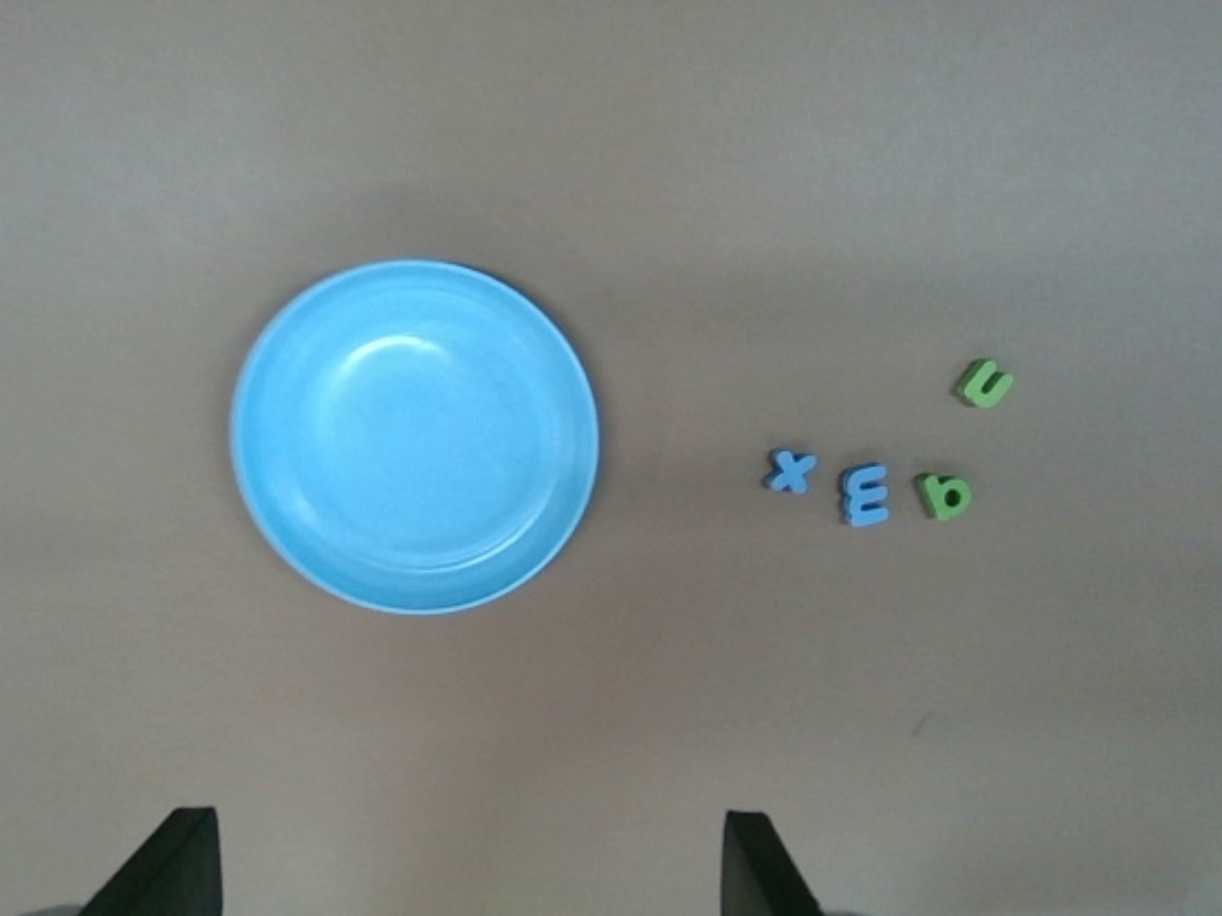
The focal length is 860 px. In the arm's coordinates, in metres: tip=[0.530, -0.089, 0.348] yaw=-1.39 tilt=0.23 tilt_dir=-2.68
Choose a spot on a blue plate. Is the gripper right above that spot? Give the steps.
Blue plate: at (417, 439)
Spot straight below the gripper: (465, 463)
Offset right in the picture ≈ -0.028 m
Offset up in the picture ≈ 0.015 m
Picture right, in the arm's axes = (cos(yaw), sin(yaw)) = (cos(-1.39), sin(-1.39)) = (0.180, -0.984)
Picture up, in the arm's axes = (-sin(yaw), cos(yaw)) = (0.984, 0.180)
Move = offset right × picture right + offset up × picture up = -0.028 × (0.180, -0.984) + 0.015 × (0.984, 0.180) = (0.010, 0.030) m
Target = tip + move = (0.530, -0.089) + (0.010, 0.030) = (0.540, -0.059) m
Distance to move = √(0.010² + 0.030²) = 0.032 m
Lined up (within 0.02 m)? 0.032 ≥ 0.02, so no
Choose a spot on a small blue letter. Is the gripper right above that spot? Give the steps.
Small blue letter: at (862, 494)
Spot straight below the gripper: (465, 463)
Offset right in the picture ≈ 0.239 m
Offset up in the picture ≈ -0.027 m
Picture right, in the arm's axes = (cos(yaw), sin(yaw)) = (cos(-1.39), sin(-1.39)) = (0.180, -0.984)
Picture up, in the arm's axes = (-sin(yaw), cos(yaw)) = (0.984, 0.180)
Move = offset right × picture right + offset up × picture up = 0.239 × (0.180, -0.984) + (-0.027) × (0.984, 0.180) = (0.016, -0.240) m
Target = tip + move = (0.530, -0.089) + (0.016, -0.240) = (0.546, -0.329) m
Distance to move = √(0.016² + (-0.240)²) = 0.241 m
Lined up (within 0.02 m)? 0.241 ≥ 0.02, so no
